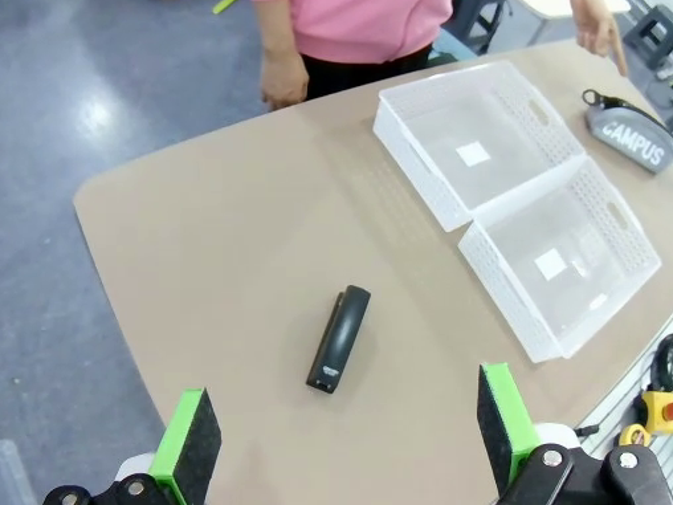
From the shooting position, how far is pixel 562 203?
731mm

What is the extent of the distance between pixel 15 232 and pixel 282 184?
1.275 meters

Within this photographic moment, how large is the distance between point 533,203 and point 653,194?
1.153ft

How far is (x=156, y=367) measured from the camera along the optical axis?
0.492 metres

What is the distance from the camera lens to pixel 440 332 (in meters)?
0.589

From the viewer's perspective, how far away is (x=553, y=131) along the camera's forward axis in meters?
0.729

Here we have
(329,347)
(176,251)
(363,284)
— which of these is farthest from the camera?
(363,284)

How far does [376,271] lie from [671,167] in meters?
0.780

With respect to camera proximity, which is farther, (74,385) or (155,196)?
(74,385)

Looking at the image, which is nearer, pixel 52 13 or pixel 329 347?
pixel 329 347

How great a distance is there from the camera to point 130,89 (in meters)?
1.752

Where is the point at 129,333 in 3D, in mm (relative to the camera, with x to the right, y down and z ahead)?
(-231, 91, 499)

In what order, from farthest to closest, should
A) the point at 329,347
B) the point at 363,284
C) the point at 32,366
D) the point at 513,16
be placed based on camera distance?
1. the point at 513,16
2. the point at 32,366
3. the point at 363,284
4. the point at 329,347

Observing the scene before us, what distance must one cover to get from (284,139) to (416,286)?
27.2 cm

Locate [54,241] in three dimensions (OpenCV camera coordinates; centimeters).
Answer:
(-93.5, -3.6, 141.3)

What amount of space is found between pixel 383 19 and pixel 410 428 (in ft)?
2.138

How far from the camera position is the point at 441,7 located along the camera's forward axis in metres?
0.804

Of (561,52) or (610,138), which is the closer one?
(610,138)

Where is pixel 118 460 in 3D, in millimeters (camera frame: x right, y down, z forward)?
(-614, 595, 1183)

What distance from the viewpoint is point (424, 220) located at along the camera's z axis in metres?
0.655

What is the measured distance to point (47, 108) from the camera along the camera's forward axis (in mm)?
1629

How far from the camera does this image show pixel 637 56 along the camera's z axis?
2974 mm

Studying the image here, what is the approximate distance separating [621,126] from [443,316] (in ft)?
1.898
